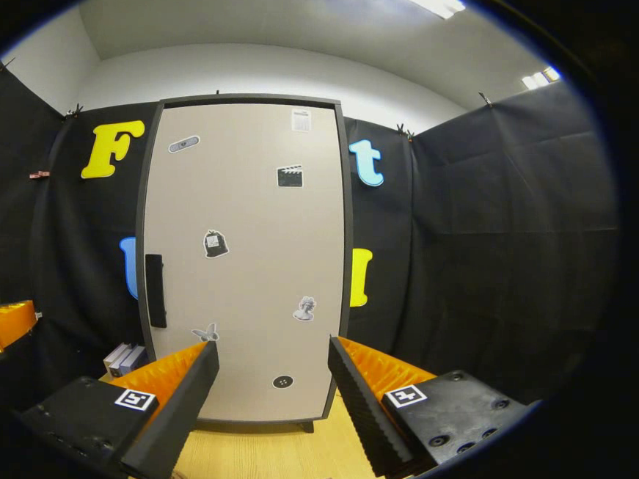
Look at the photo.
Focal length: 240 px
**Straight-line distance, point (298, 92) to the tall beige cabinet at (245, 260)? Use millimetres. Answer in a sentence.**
They're about 1245 mm apart.

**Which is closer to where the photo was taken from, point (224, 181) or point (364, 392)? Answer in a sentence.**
It's point (364, 392).

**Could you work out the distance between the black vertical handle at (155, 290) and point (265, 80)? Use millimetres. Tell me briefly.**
roughly 1337 mm

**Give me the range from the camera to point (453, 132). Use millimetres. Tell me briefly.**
Around 811 mm.

